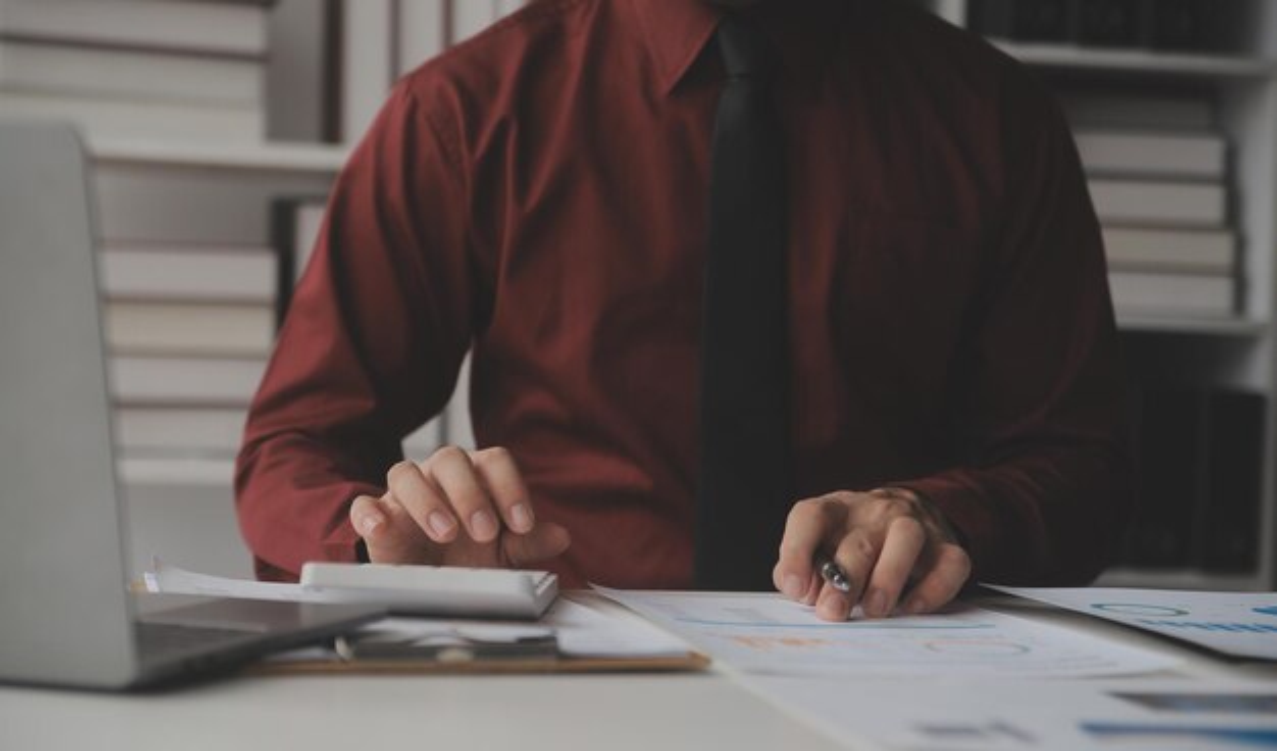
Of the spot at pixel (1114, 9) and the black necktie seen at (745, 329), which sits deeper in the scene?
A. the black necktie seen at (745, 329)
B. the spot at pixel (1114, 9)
B. the spot at pixel (1114, 9)
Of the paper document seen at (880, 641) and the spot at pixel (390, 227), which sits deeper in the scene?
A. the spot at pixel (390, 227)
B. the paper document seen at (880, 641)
A. the spot at pixel (390, 227)
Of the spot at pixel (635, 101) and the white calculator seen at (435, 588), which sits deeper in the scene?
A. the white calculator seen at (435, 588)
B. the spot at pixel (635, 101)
B. the spot at pixel (635, 101)
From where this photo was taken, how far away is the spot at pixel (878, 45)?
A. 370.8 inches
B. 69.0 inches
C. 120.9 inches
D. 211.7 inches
B. 69.0 inches
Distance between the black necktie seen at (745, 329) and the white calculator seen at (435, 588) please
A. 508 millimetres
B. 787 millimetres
A. 508 millimetres
